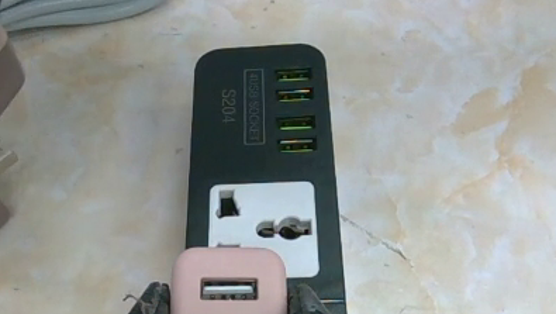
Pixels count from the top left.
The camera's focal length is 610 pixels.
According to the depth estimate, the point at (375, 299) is 8 inches from the camera.
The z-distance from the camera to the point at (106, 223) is 9 inches.
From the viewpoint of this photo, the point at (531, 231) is 9 inches away.
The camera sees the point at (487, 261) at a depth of 8 inches.
